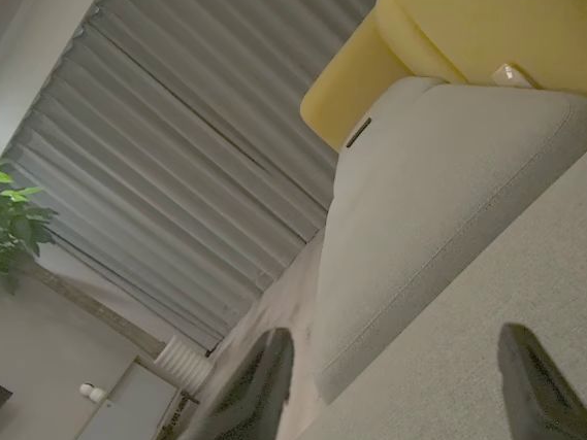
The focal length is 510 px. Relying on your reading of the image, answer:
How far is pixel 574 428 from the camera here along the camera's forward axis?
6.9 centimetres

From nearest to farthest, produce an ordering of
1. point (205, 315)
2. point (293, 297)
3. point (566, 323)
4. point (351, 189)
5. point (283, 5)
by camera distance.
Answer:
1. point (566, 323)
2. point (351, 189)
3. point (293, 297)
4. point (283, 5)
5. point (205, 315)

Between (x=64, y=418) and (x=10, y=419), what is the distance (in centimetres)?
28.3

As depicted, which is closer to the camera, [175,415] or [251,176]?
[175,415]

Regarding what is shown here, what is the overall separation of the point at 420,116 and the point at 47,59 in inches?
130.91

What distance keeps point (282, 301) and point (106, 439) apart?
126.3 cm

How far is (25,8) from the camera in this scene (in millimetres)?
3824

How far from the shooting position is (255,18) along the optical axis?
3.744 m

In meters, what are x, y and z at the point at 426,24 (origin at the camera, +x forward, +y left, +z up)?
(1.422, -0.360, 0.526)

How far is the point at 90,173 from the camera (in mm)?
4144

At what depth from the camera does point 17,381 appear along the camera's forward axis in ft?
9.962

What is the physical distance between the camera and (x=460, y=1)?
0.910m

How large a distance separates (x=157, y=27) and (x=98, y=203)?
1338 millimetres

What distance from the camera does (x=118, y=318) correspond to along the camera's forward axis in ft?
12.078

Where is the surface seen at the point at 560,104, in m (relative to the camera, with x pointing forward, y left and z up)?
(0.640, -0.344, 0.153)

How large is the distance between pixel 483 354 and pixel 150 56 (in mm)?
3921

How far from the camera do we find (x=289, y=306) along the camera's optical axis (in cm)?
302.2

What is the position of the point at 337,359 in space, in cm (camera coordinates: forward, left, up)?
(70.3, -6.0, -19.6)

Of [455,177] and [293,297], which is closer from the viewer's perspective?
[455,177]

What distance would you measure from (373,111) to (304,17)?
1666mm

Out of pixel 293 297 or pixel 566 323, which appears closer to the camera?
pixel 566 323

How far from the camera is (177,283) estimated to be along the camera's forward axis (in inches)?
169.38

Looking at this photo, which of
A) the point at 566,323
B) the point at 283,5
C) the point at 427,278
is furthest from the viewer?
the point at 283,5
